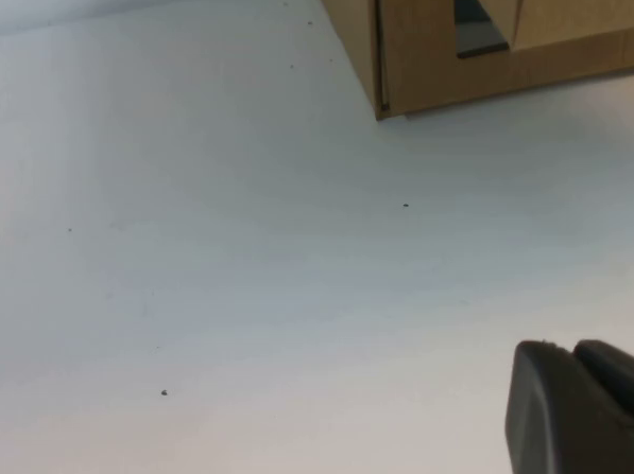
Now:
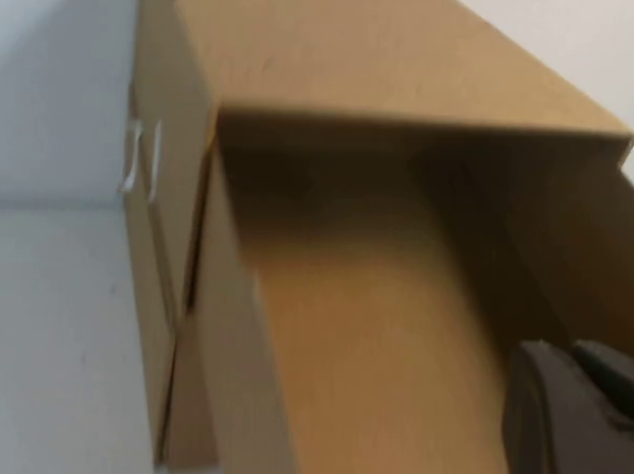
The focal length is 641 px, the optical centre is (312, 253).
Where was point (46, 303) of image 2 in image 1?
[252, 40]
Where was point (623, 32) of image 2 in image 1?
out of view
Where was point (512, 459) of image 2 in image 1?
on the gripper
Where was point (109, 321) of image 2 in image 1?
[315, 41]
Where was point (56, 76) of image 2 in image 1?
out of view
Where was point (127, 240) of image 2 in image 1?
out of view
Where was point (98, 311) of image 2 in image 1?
[302, 36]
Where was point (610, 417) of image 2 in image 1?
on the gripper
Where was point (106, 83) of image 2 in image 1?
out of view
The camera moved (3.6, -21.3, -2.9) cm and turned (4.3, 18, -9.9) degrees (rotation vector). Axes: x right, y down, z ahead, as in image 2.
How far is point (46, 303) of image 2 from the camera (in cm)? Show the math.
Same point in image 1: (252, 40)
Lens distortion: small
With the camera's turn undone = (252, 40) rotated by (-4.3, -18, 9.9) degrees = (77, 53)
Parallax in y = 53 - 303 = -250 px
Pixels from centre = 53 - 253 = -200 px
Depth = (focal length * move down - pixels from centre * move ahead) / parallax = (641 * (-21.3) - (-200) * (-2.9)) / (-250) = (-13653.3 - 580) / (-250) = -14233.3 / (-250) = 56.9 cm
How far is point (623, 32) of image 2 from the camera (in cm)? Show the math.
Same point in image 1: out of view, so can't triangulate
Depth by eye: about 67.3 cm
